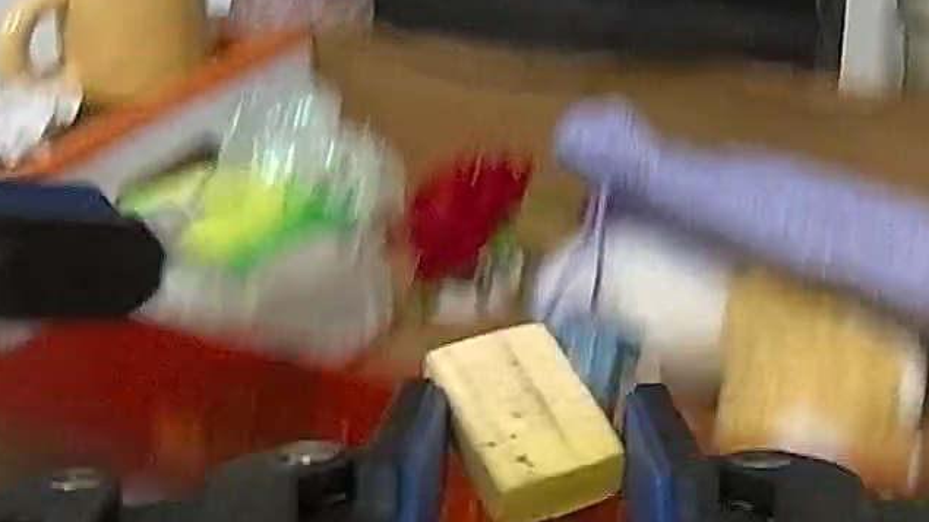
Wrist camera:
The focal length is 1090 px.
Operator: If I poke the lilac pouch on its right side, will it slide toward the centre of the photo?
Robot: Yes.
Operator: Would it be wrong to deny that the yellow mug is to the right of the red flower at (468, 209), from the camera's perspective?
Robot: No.
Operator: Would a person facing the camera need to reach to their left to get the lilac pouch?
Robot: Yes.
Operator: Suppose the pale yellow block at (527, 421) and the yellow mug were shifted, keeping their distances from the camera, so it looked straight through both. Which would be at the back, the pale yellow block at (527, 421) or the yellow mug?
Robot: The yellow mug.
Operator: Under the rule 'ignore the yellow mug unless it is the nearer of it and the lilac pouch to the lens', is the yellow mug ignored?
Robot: Yes.
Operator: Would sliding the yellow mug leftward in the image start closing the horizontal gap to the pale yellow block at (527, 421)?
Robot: No.
